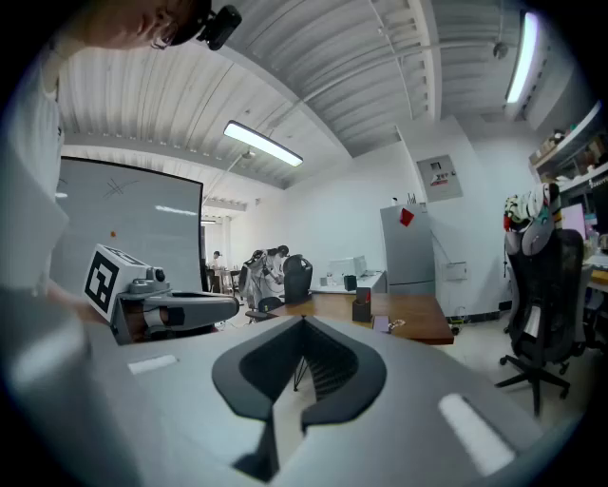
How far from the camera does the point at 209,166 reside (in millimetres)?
1970

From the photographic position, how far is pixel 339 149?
2.038 meters

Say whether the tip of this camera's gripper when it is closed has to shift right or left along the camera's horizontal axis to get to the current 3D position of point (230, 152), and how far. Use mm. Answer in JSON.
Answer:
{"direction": "left", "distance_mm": 1260}

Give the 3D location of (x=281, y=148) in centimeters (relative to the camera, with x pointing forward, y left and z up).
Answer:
(165.6, 29.9, 124.2)

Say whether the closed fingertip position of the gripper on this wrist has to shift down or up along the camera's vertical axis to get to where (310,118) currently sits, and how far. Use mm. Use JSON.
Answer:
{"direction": "up", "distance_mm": 1589}

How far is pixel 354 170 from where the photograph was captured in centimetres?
221.7

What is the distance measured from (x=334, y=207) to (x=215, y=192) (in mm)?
2893

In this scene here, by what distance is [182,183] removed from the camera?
29.66 inches

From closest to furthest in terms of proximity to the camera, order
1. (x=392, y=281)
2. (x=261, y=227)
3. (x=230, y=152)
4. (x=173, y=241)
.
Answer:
(x=173, y=241) → (x=392, y=281) → (x=230, y=152) → (x=261, y=227)

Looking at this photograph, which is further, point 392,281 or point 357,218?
point 357,218

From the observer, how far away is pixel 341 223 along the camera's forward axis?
2360mm

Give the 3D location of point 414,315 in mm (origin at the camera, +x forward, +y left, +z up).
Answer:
(565, -549, -356)

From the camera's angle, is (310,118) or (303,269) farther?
(310,118)

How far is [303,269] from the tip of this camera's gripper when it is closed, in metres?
1.120

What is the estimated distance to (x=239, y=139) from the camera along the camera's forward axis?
4.535 ft

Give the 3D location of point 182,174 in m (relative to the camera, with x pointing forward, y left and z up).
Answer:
(2.198, 2.453, 1.400)

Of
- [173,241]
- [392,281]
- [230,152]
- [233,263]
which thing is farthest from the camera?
[233,263]

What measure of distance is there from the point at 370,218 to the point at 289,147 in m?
1.764

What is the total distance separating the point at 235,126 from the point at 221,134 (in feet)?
2.514

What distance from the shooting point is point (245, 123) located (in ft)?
5.048

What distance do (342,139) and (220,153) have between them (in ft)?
6.845

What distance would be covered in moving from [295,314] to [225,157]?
107.14 inches

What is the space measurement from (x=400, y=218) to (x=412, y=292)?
0.809 metres

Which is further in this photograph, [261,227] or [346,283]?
[261,227]

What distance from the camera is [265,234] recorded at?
11.567ft

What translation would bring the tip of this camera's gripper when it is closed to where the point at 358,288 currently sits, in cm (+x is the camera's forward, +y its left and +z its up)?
(61.1, -29.5, -18.6)

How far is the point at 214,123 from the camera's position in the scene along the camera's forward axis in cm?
141.3
